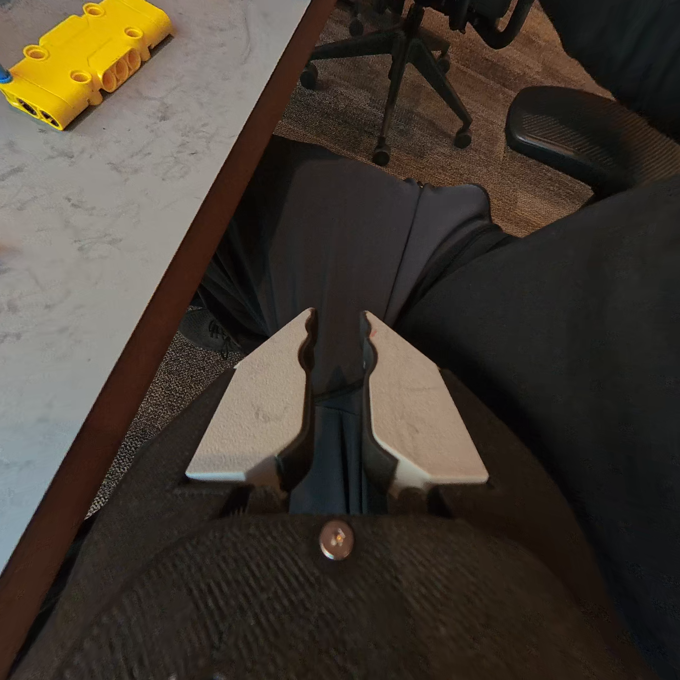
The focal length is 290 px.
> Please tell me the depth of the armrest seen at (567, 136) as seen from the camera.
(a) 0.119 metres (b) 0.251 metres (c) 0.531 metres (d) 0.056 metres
b
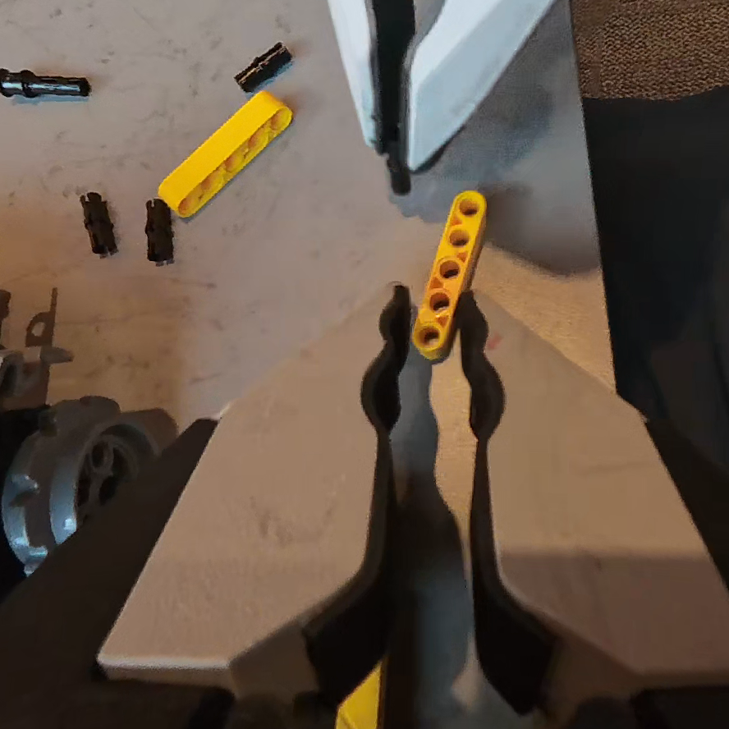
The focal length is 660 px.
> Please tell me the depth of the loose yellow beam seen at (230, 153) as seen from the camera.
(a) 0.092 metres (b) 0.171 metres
b
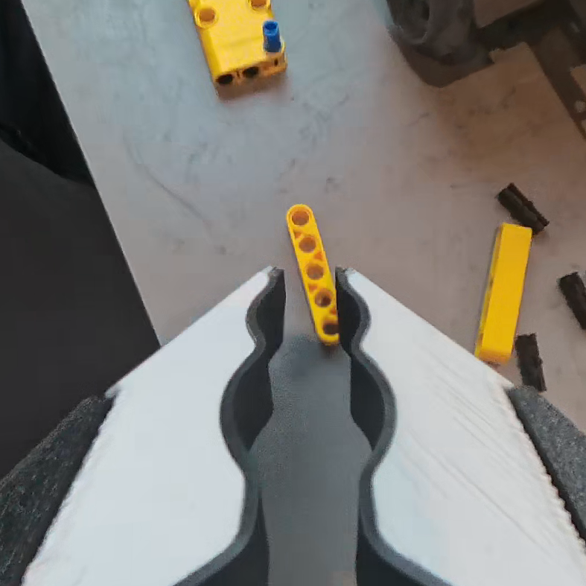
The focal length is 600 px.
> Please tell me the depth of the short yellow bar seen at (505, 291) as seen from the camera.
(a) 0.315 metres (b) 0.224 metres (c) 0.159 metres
c
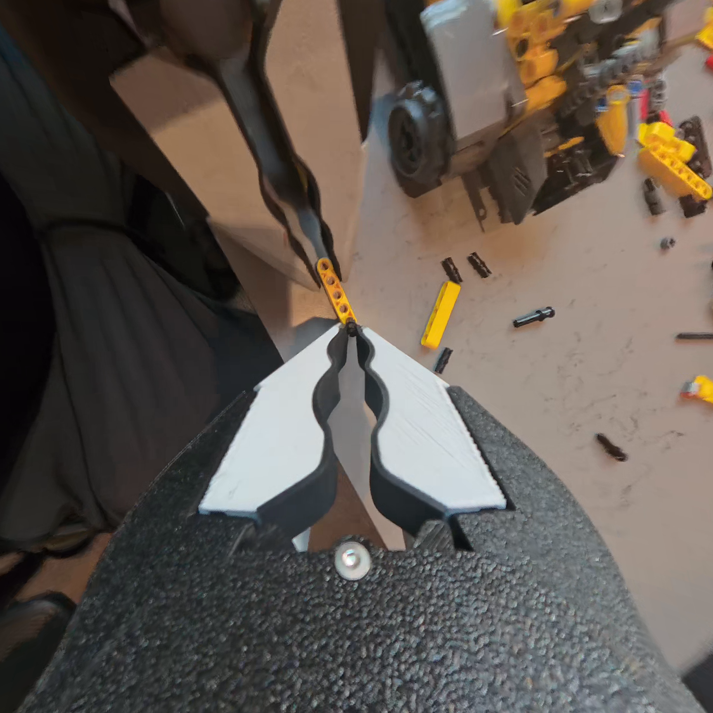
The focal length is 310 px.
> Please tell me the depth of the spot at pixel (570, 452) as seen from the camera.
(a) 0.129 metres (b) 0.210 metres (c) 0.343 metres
b
